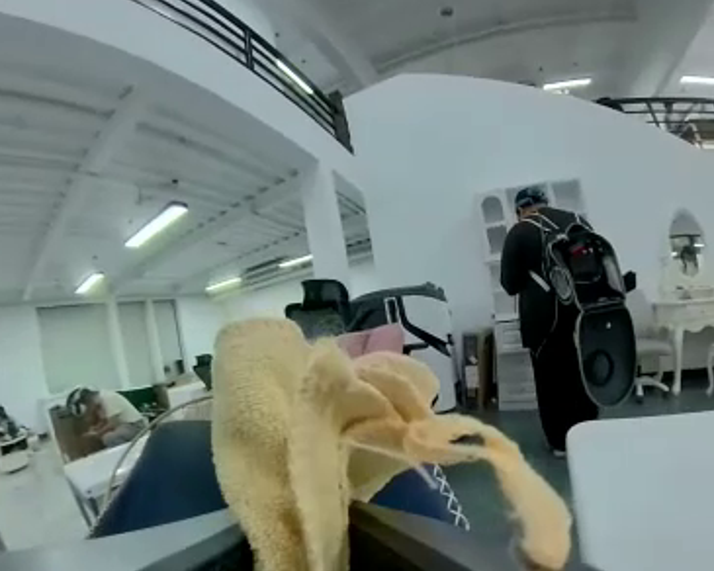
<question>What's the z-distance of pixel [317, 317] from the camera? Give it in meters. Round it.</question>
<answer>1.6 m</answer>
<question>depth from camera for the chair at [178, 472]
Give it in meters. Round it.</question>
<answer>0.2 m</answer>
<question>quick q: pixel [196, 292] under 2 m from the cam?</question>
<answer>no</answer>
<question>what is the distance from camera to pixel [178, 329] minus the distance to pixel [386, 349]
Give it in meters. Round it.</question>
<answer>3.7 m</answer>
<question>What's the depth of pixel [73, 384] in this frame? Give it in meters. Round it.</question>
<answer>3.5 m</answer>
